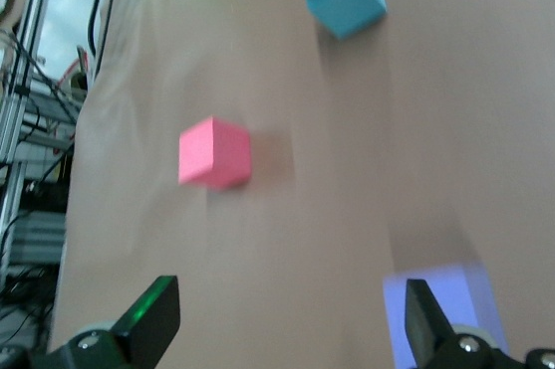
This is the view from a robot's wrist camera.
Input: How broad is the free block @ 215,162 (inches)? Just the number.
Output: 3.2
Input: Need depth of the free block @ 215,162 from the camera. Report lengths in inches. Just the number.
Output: 16.3
